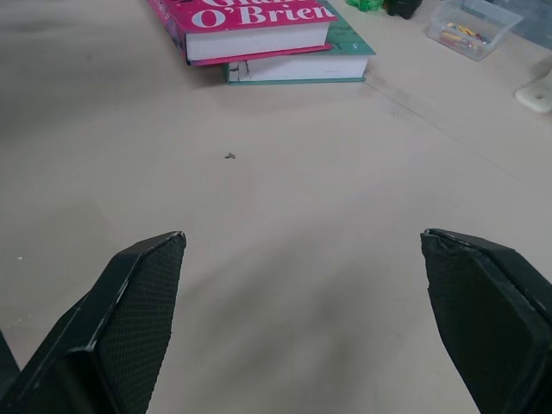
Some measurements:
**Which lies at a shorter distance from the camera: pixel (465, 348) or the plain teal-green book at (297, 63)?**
pixel (465, 348)

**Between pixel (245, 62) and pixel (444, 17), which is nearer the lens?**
pixel (245, 62)

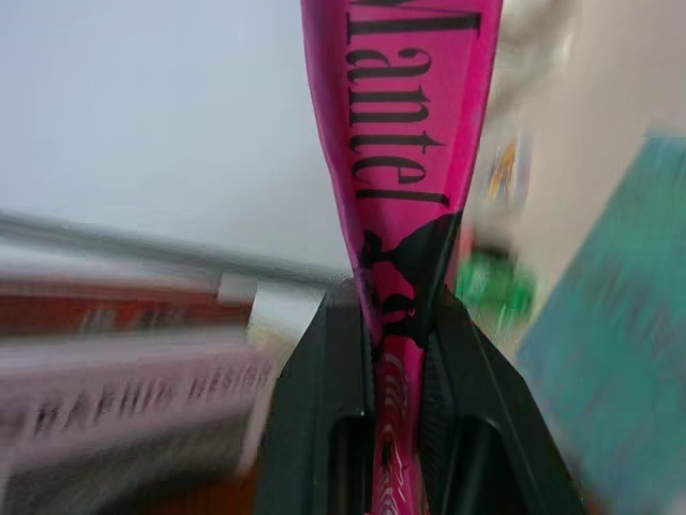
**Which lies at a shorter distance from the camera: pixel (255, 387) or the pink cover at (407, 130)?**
pink cover at (407, 130)

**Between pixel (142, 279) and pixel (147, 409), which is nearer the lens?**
pixel (147, 409)

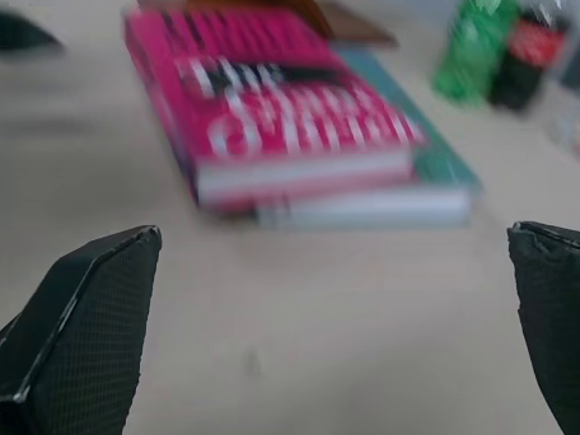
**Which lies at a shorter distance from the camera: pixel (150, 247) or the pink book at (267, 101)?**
pixel (150, 247)

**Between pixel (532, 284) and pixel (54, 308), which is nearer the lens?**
pixel (54, 308)

